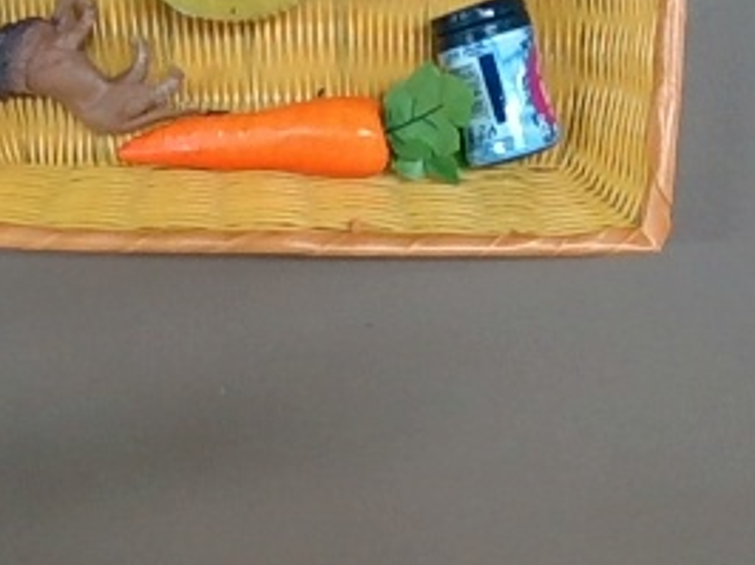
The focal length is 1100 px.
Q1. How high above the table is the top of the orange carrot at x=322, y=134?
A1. approx. 1.2 in

